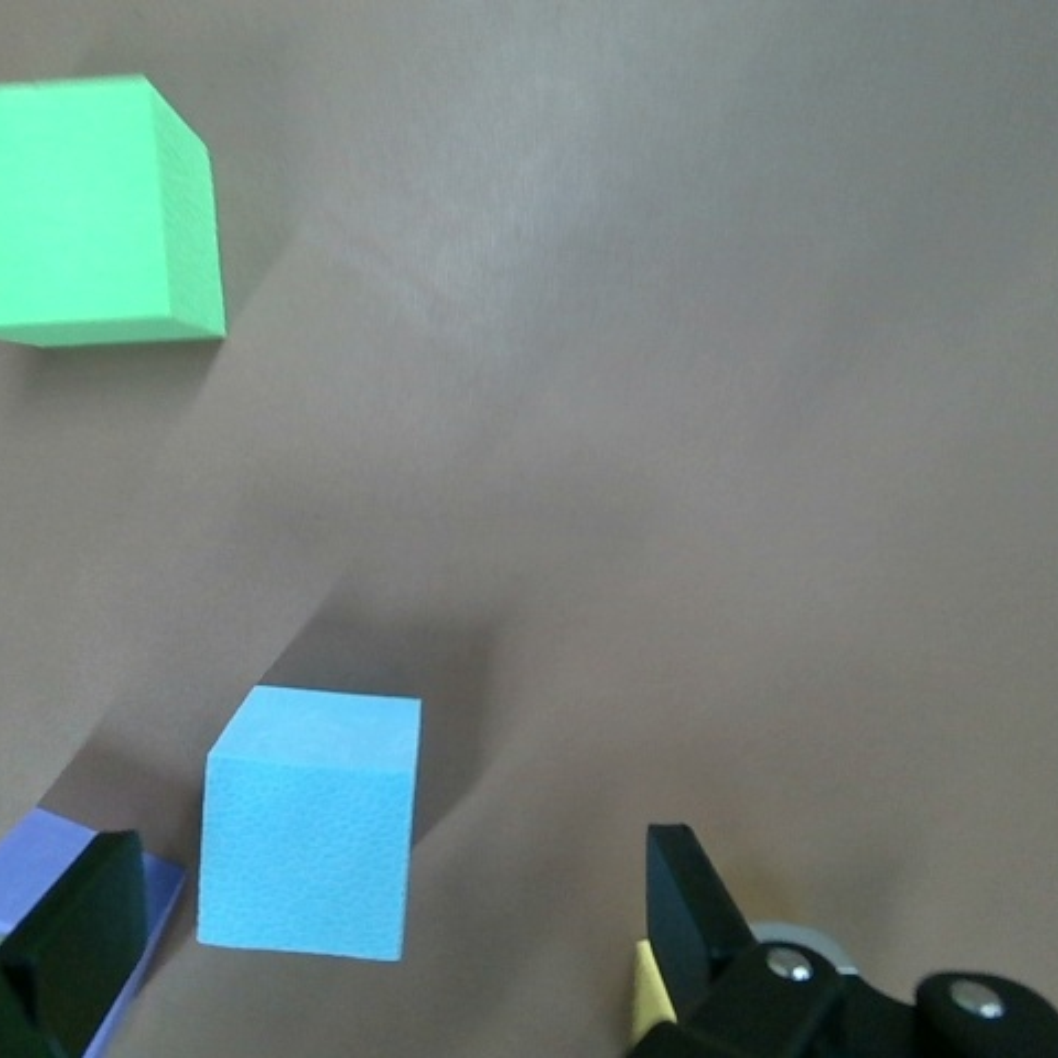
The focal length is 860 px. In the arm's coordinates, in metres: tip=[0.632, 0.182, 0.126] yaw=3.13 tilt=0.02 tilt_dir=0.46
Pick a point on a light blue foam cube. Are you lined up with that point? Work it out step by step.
Light blue foam cube: at (311, 770)
Spot straight below the gripper: (426, 654)
Offset right in the picture ≈ -0.031 m
Offset up in the picture ≈ -0.016 m
Picture right, in the arm's axes = (cos(yaw), sin(yaw)) = (cos(3.13), sin(3.13)) = (-1.000, 0.012)
Picture up, in the arm's axes = (-sin(yaw), cos(yaw)) = (-0.012, -1.000)
Move = offset right × picture right + offset up × picture up = -0.031 × (-1.000, 0.012) + (-0.016) × (-0.012, -1.000) = (0.031, 0.016) m
New position = tip + move = (0.632, 0.182) + (0.031, 0.016) = (0.663, 0.198) m
Length of the move = √(0.031² + 0.016²) = 0.035 m
Lined up (within 0.02 m)? 0.035 ≥ 0.02, so no
